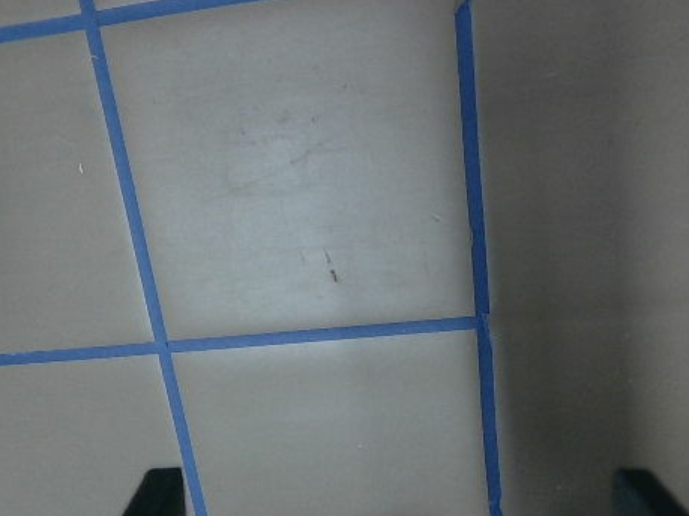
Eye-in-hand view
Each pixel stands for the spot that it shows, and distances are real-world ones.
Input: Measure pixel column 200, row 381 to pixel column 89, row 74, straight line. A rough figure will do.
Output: 24 cm.
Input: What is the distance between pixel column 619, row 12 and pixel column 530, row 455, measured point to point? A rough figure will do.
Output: 32 cm.
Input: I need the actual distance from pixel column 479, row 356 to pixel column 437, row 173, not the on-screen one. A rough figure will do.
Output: 14 cm.
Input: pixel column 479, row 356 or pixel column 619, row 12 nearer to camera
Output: Pixel column 619, row 12.
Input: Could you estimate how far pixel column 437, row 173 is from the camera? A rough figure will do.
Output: 47 cm.
